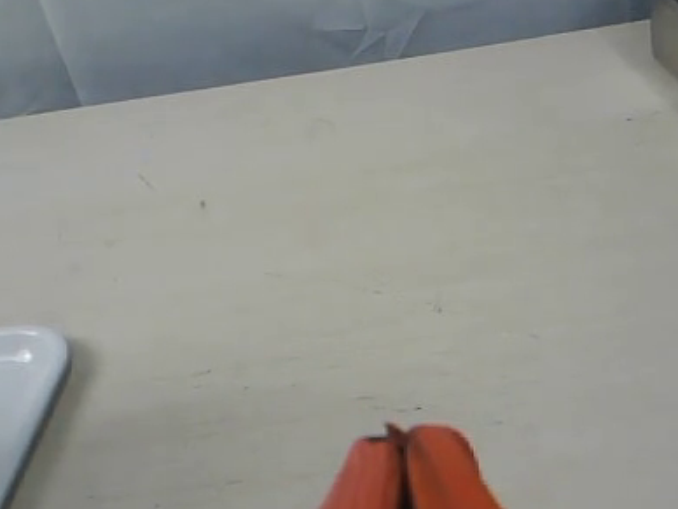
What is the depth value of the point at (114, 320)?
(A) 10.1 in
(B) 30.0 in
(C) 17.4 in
C
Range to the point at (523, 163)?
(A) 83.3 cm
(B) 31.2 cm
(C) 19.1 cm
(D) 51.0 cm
D
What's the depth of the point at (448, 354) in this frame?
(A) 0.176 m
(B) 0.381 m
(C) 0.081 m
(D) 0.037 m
B
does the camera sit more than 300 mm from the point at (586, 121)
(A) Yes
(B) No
A
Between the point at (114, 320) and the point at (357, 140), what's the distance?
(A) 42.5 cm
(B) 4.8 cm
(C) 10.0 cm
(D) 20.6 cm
D
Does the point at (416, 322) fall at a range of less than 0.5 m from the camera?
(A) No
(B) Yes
B
